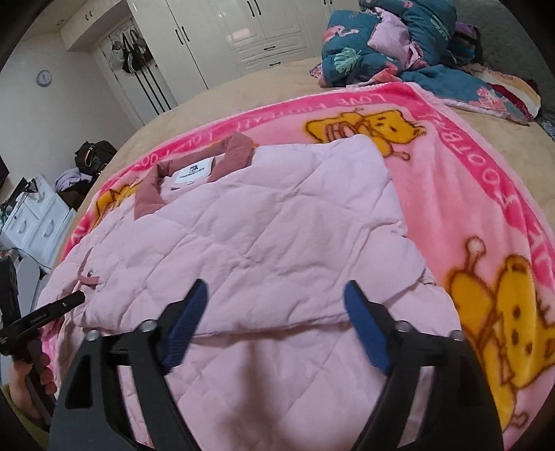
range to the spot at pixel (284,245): 167 millimetres
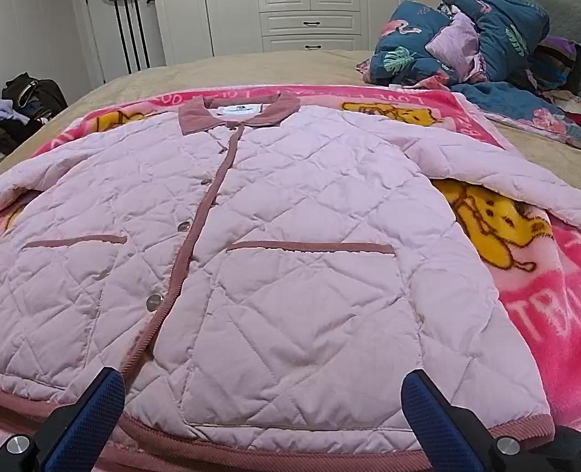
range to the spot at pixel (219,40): 2399 millimetres
